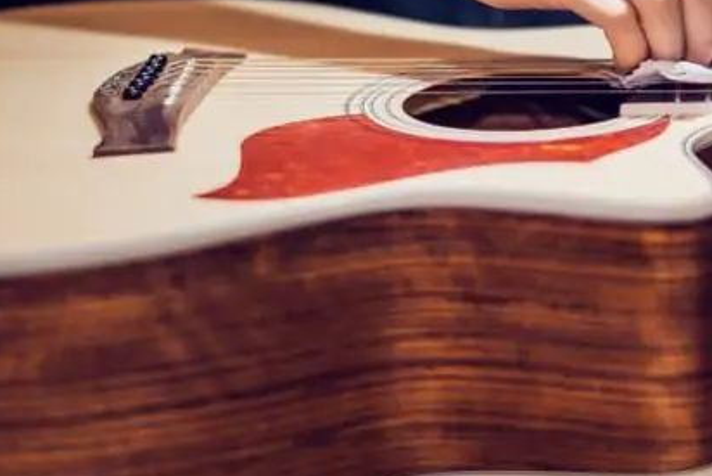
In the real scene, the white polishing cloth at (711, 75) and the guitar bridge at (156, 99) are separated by 25 centimetres, point to point.
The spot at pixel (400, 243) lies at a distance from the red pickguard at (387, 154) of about 6 centimetres.
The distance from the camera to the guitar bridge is 118 centimetres.
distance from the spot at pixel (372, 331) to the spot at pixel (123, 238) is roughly 11 centimetres
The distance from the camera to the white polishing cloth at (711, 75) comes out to 119 centimetres.
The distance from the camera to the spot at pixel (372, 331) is 105 centimetres.
